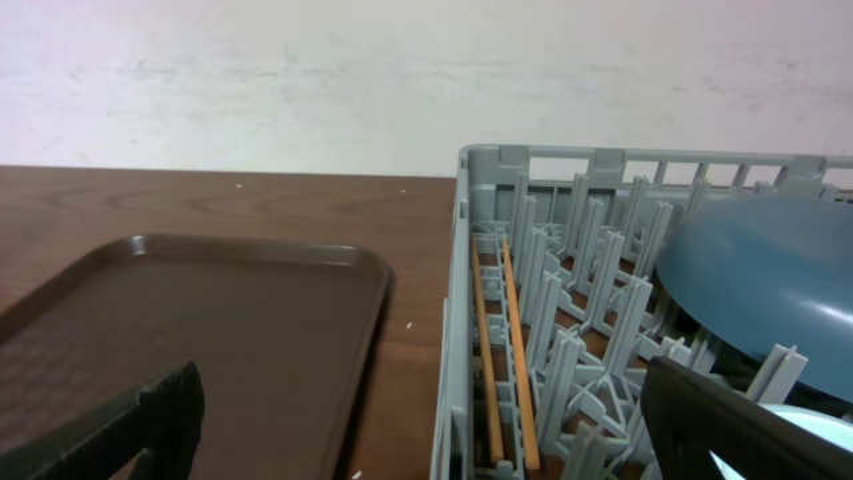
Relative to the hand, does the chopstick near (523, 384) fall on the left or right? right
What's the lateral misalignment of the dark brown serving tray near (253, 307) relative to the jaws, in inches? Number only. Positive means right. -5.8
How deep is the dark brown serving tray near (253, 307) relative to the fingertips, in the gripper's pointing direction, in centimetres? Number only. 24.2
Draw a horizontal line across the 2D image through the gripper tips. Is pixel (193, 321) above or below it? Above
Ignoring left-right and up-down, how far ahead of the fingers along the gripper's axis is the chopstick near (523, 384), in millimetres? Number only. 144
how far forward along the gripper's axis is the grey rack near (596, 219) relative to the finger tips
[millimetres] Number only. 271
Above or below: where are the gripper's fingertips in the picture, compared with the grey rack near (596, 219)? Below
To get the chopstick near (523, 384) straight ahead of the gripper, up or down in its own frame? down
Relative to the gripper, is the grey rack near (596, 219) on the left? No
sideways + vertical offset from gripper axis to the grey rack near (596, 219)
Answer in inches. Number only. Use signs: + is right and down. 5.8, 2.7
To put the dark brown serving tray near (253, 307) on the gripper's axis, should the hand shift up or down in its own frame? down
